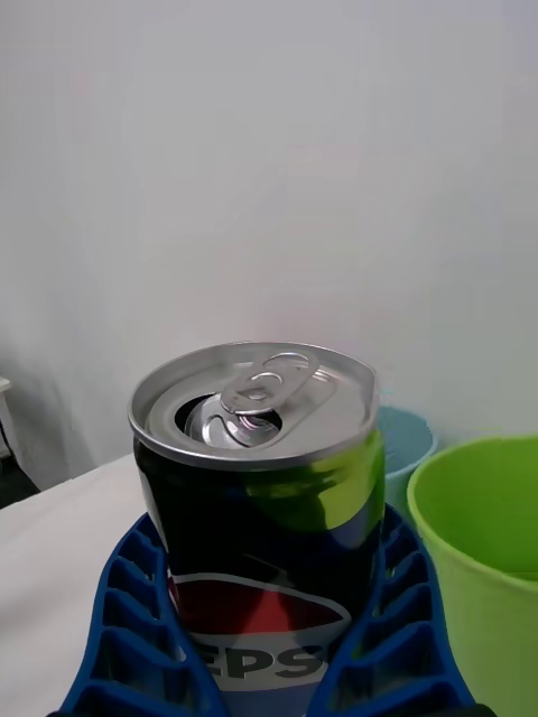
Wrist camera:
If you measured straight from the spot at (201, 16) to the light blue bin seen at (405, 443) with a ruler, what would you get? Use a full sentence. The straight-line distance between the spot at (201, 16) and the light blue bin seen at (405, 443) is 20.2 inches.
Estimate depth: the spot at (201, 16). Use a full sentence. The z-distance from the camera to the spot at (201, 16) is 19.2 inches.
Is the distance from the camera to the spot at (137, 164) greater than the distance to the spot at (445, 452)? yes
